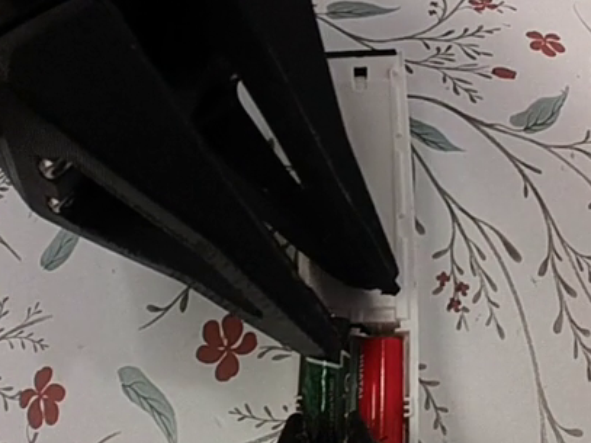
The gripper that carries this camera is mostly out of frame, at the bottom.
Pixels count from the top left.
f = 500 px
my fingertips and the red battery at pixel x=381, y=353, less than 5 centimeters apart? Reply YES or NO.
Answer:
YES
